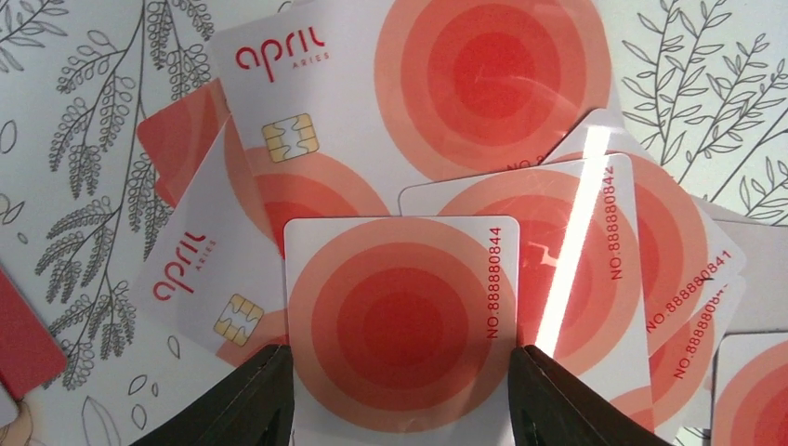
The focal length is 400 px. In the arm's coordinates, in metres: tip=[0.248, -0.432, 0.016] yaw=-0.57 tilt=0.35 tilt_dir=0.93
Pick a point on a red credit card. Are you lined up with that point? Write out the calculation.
Red credit card: pixel (31, 353)
Where the gripper would land: (403, 364)
Gap right in the image ≈ -0.093 m
Gap up in the image ≈ 0.002 m
Image right, in the arm's axes = (cos(yaw), sin(yaw)) = (cos(-0.57), sin(-0.57)) = (0.842, -0.540)
Image up, in the arm's axes = (-sin(yaw), cos(yaw)) = (0.540, 0.842)
Move = gap right * image right + gap up * image up = -0.093 * (0.842, -0.540) + 0.002 * (0.540, 0.842) = (-0.077, 0.052) m
Target = tip + move = (0.248, -0.432) + (-0.077, 0.052) = (0.171, -0.380) m
Length of the move = sqrt((-0.077)^2 + 0.052^2) = 0.093 m
Lined up (within 0.02 m)? 0.093 >= 0.02, so no
